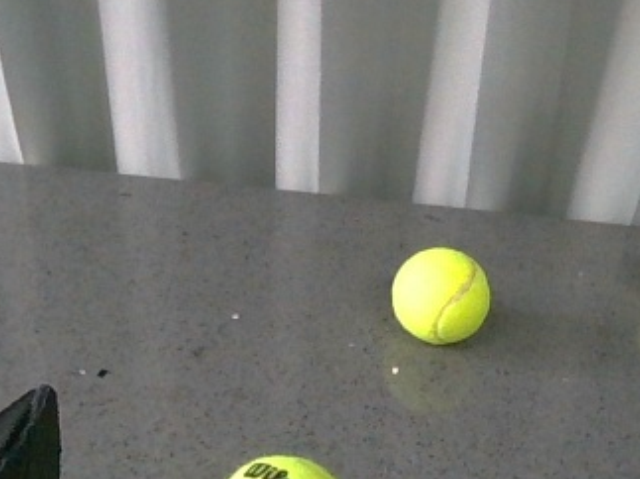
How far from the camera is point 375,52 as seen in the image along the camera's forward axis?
678mm

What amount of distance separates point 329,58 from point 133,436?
0.364 meters

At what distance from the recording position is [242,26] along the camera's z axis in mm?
680

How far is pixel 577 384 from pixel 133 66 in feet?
1.493

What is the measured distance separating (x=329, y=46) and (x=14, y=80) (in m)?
0.294

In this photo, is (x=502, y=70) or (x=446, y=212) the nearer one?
(x=502, y=70)

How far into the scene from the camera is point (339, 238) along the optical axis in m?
0.678

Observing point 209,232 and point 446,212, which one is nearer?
point 209,232

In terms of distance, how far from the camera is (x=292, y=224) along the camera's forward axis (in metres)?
0.695

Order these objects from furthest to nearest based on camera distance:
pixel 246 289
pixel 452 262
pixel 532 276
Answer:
pixel 532 276
pixel 246 289
pixel 452 262

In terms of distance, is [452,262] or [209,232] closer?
[452,262]

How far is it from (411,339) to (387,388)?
0.059 m

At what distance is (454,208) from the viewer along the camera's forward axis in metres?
0.738

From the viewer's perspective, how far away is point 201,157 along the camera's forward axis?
75.5 cm

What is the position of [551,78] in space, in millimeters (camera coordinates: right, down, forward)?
(196, -137, 676)

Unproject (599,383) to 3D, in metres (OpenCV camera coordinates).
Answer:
(0.186, 0.096, 0.529)

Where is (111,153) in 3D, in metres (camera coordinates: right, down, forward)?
(-0.204, -0.084, 0.772)

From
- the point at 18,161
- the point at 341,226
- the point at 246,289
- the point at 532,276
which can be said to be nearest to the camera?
the point at 246,289

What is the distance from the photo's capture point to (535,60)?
2.177 feet

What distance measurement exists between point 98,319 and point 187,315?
0.062 metres

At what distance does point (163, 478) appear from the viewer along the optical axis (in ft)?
1.421

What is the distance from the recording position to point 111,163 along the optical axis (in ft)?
2.549

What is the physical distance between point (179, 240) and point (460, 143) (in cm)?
25.9
